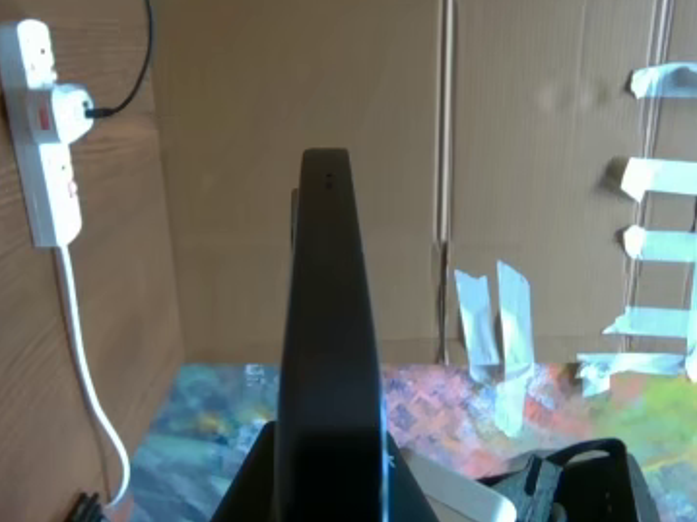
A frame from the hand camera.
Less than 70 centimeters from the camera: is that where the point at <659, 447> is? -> No.
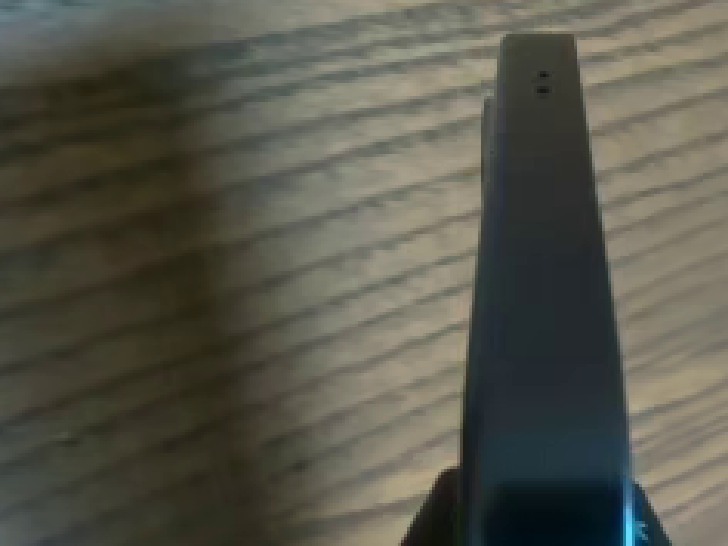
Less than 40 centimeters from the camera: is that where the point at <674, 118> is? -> Yes.
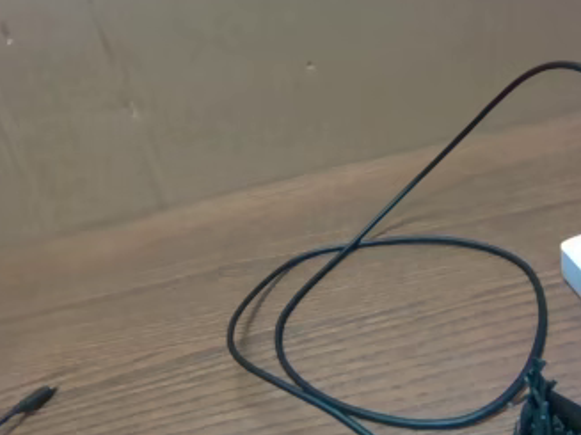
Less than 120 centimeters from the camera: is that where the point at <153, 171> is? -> Yes.
